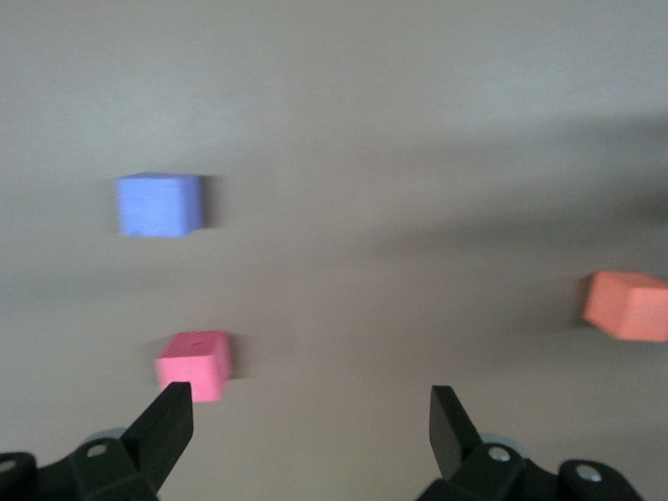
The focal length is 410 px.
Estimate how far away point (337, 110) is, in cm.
43.7
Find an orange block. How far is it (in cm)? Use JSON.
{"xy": [627, 303], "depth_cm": 45.1}
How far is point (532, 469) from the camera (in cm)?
10.5
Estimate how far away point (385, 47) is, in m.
0.421
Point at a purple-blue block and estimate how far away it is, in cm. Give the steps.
Position in the image: (159, 204)
Edge pixels: (117, 205), (201, 205)
Size in pixels = 201 - 117 = 84 px
True size ≈ 8.5 cm
Depth = focal length · true size / size in pixels = 410 · 8.5 / 84 = 41.5 cm
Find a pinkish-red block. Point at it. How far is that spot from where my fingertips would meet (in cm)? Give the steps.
Where the fingertips would meet: pixel (311, 407), depth ≈ 16.4 cm
Pinkish-red block: pixel (195, 357), depth ≈ 44.8 cm
Ahead = object depth - fingertip depth = 44.8 - 16.4 = 28.4 cm
Right of the fingertips ≈ -14.7 cm
Down from the fingertips ≈ 5.2 cm
Total distance = √(ahead² + right² + down²) = √(28.4² + (-14.7)² + 5.2²) = 32.4 cm
